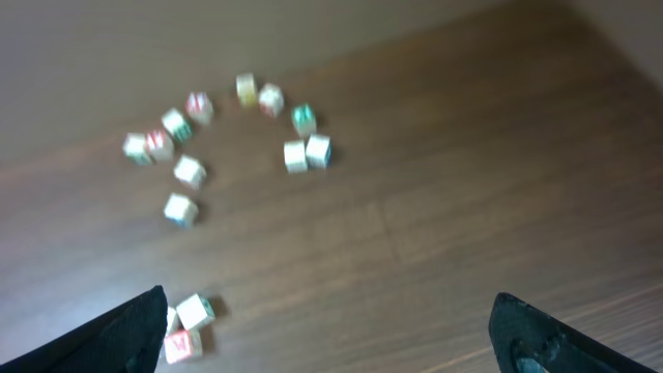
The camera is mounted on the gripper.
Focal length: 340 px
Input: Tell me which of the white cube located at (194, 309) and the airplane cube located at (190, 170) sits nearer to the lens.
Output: The white cube.
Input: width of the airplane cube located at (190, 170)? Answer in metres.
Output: Approximately 0.045 metres.
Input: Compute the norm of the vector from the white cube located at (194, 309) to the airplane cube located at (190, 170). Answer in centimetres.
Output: Approximately 20.0 centimetres.
